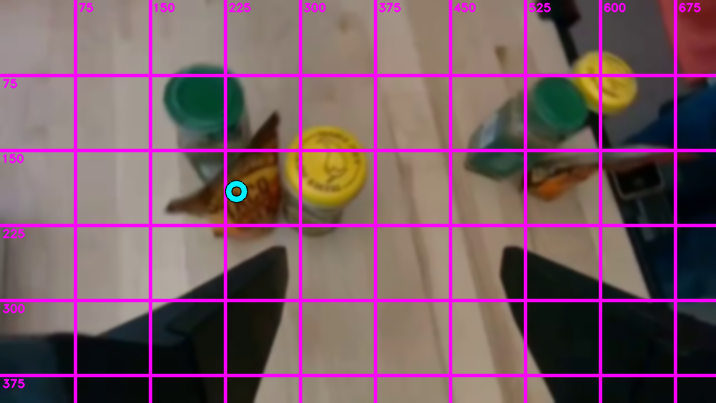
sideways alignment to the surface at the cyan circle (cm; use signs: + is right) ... -8
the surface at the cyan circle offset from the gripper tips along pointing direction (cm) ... 10
